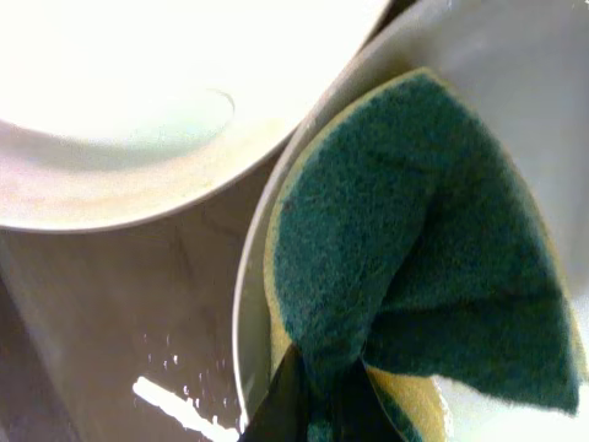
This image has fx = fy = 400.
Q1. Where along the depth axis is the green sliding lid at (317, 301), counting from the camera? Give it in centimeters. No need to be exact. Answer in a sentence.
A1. I can't answer that: there isn't a green sliding lid in the photo.

Q2. Between the surface at (490, 375) and the surface at (378, 93), how far is it? Give it in centimeters. No need to be exact. Answer in a sentence.
A2. Measured point to point, the surface at (378, 93) and the surface at (490, 375) are 8 centimeters apart.

Q3. So how far away from us is the folded green-and-yellow sponge at (423, 246) in this picture? Give it in centimeters. No need to be exact. Answer in a sentence.
A3. The camera sees the folded green-and-yellow sponge at (423, 246) at a depth of 10 centimeters.

